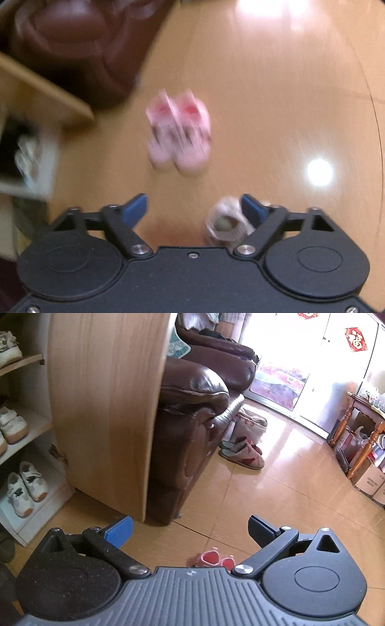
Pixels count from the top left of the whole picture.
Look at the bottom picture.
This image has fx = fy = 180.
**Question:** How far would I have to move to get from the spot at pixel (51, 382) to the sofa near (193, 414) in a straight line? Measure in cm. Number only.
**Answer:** 34.5

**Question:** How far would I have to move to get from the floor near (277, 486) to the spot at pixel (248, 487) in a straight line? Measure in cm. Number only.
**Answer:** 20.5

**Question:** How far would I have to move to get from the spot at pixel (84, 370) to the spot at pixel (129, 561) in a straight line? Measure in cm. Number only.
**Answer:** 33.6

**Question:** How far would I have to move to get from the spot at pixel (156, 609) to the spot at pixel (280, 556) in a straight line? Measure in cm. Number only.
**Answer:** 6.3

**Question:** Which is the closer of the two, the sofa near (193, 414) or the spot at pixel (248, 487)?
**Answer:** sofa near (193, 414)

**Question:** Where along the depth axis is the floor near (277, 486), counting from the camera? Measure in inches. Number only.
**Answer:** 35.3

